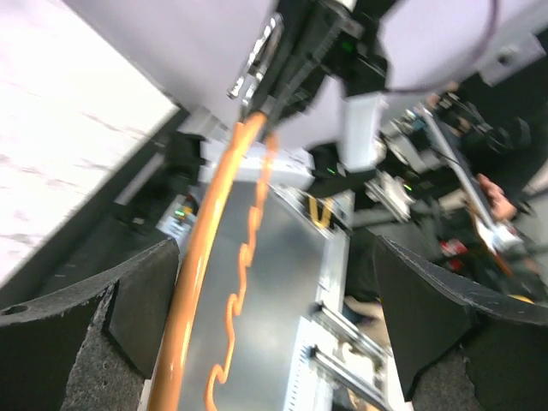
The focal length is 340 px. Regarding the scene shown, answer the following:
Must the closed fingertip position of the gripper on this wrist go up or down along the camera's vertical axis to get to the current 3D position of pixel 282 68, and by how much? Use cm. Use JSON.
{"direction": "up", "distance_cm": 13.8}

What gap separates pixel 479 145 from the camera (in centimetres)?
82.3

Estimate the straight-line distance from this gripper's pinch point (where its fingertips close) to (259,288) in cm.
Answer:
59.3

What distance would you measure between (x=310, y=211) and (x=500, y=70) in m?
0.584

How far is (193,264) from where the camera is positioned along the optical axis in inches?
5.73

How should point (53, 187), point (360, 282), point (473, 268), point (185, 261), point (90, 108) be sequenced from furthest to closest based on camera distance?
point (473, 268) > point (360, 282) > point (90, 108) > point (53, 187) > point (185, 261)

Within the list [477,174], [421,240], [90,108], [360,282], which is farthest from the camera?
[421,240]

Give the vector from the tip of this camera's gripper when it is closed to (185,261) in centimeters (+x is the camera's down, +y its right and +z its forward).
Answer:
(0.5, -3.9, -0.2)

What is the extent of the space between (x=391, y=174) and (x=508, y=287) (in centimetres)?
285.5

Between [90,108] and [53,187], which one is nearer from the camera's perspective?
[53,187]

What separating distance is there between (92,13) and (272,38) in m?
0.640

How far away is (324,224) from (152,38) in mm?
652

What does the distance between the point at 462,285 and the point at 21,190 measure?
571mm

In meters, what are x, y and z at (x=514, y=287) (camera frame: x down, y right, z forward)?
(0.817, 2.391, 3.369)

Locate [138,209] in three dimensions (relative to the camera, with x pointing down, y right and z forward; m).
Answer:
(0.004, -0.246, 0.586)

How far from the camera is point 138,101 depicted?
0.705m

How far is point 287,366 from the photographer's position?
2.232 ft

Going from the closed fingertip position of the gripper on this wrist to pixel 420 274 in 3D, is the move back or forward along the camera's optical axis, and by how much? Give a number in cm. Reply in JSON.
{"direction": "back", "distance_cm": 4.8}

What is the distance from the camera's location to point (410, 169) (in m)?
1.366

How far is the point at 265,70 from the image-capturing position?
28.8cm

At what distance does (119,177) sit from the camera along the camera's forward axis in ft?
1.968

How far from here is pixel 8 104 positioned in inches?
20.24

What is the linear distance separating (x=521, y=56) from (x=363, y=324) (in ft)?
2.851

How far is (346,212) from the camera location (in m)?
1.146

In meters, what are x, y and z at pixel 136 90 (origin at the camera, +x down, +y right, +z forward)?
(-0.250, -0.305, 0.714)

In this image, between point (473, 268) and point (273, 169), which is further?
point (473, 268)
